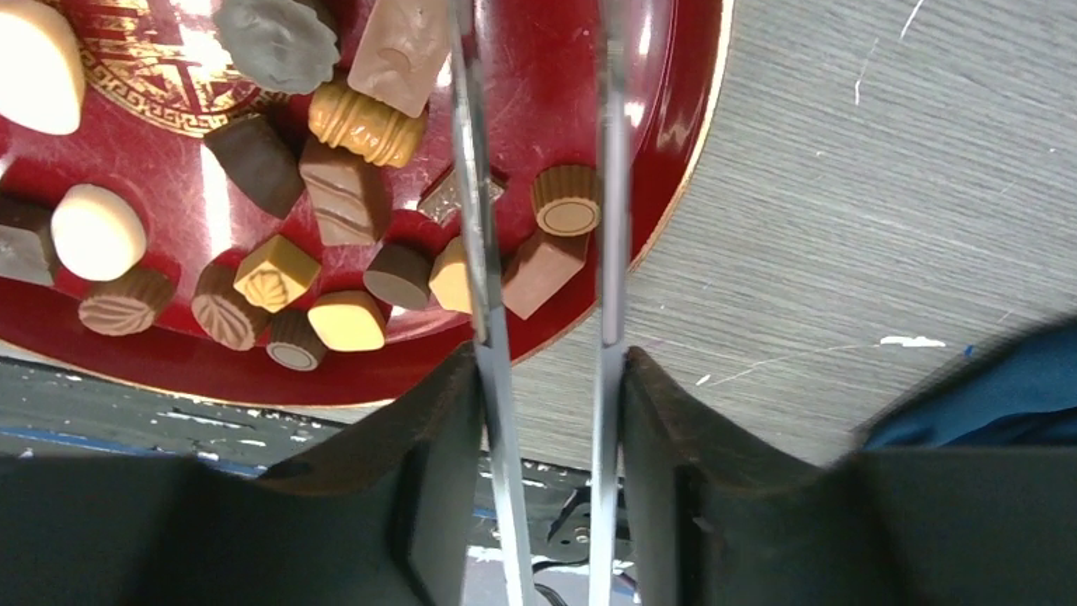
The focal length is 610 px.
- Roughly how long would you say the chocolate seen at x=255, y=159 is?
(a) 2.4 inches
(b) 1.2 inches
- (b) 1.2 inches
- the chocolate seen at x=255, y=159 how wide
Give it in inches.
- 0.7 inches
